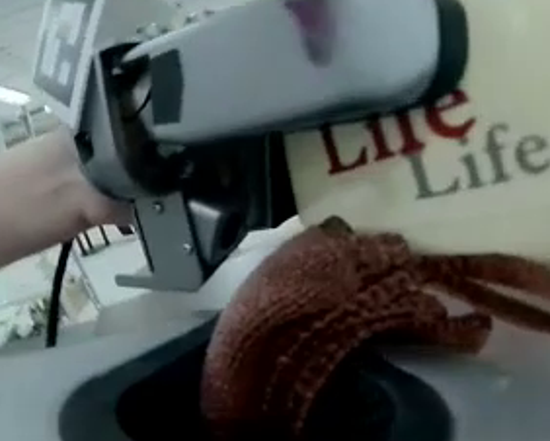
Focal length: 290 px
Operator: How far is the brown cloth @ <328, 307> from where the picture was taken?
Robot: Somewhere near 7.8 centimetres.
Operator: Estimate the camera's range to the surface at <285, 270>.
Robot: 7.9 centimetres.
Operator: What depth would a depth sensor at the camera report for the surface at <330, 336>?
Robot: 7.8 centimetres, roughly.
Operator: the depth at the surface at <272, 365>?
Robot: It's roughly 8.0 centimetres from the lens.
